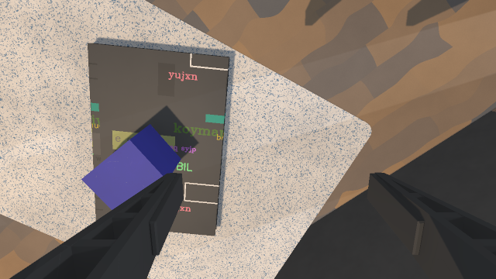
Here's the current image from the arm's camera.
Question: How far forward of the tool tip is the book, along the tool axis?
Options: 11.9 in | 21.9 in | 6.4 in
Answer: 6.4 in

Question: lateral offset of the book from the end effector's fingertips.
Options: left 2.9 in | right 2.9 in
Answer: left 2.9 in

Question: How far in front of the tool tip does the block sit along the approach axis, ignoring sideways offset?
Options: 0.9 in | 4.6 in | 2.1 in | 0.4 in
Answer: 4.6 in

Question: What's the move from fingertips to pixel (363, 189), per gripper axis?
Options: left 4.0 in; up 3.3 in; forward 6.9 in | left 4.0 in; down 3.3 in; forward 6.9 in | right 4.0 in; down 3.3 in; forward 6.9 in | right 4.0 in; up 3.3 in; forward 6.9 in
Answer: right 4.0 in; down 3.3 in; forward 6.9 in

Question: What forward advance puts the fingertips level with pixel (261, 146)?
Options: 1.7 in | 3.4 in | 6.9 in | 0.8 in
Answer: 6.9 in

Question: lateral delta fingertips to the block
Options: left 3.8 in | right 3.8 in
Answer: left 3.8 in

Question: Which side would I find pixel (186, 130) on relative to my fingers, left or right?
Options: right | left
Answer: left

